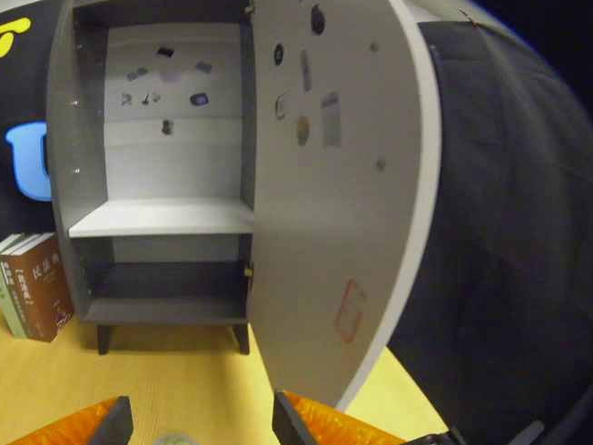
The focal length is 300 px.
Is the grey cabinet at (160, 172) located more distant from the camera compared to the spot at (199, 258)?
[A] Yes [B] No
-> [B]
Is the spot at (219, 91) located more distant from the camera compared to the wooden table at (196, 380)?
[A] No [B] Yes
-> [B]
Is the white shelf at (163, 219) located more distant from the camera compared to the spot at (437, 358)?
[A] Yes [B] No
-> [B]
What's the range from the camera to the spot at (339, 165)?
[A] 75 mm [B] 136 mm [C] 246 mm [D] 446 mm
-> [C]
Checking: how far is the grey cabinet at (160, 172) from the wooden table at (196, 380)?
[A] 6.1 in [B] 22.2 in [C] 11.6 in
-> [B]
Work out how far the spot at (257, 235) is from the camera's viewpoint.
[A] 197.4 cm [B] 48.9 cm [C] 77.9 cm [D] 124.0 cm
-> [B]
